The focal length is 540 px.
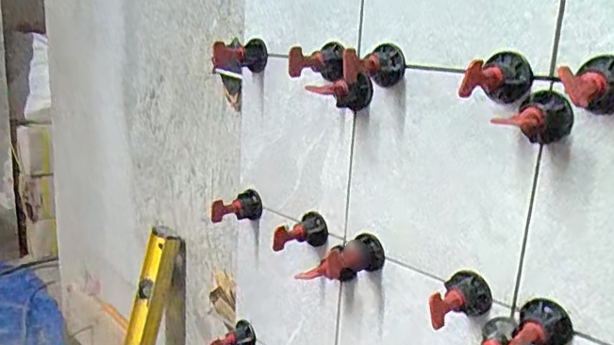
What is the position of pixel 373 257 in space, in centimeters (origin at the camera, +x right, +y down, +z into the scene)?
(5.4, 7.0, 44.1)

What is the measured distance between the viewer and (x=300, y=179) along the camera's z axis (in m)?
0.50

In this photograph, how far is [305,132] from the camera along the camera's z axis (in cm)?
48.3

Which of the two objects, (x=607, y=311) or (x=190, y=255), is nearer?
(x=607, y=311)

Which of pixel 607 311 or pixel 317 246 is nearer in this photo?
pixel 607 311

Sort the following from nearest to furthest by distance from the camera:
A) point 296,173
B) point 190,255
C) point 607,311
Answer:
point 607,311 < point 296,173 < point 190,255

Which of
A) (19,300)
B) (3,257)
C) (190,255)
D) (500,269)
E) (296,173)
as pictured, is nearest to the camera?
(500,269)

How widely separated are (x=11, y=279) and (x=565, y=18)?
72.89 inches

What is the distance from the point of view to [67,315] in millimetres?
962

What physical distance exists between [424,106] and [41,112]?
1728 mm

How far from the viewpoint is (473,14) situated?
35.5 cm

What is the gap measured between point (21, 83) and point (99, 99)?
1.23m

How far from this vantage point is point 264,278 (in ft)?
1.82

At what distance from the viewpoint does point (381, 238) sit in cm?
43.1

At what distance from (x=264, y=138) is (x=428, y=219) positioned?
202 millimetres

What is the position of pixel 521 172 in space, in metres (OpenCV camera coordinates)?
(0.135, 0.000, 0.342)

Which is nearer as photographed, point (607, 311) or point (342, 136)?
point (607, 311)

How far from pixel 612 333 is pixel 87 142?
777 mm

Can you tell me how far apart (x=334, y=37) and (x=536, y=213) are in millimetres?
207

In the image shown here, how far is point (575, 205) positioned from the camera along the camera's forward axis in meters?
0.32

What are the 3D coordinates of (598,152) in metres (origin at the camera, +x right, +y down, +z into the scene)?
(0.167, -0.012, 0.311)

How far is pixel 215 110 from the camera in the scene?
60.7 cm

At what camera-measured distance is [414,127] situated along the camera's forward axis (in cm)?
39.8
